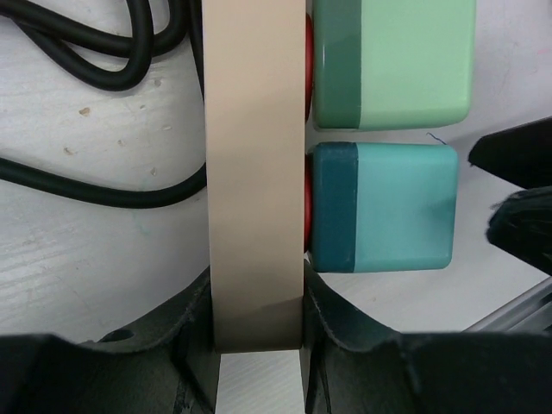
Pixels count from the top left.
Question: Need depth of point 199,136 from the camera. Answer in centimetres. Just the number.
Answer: 13.9

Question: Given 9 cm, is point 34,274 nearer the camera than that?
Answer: nope

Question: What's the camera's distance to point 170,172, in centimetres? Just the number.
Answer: 13.6

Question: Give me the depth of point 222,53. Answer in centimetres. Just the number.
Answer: 9.0

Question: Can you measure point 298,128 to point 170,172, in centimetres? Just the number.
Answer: 6.6

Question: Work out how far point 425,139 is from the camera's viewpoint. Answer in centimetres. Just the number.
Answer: 18.8

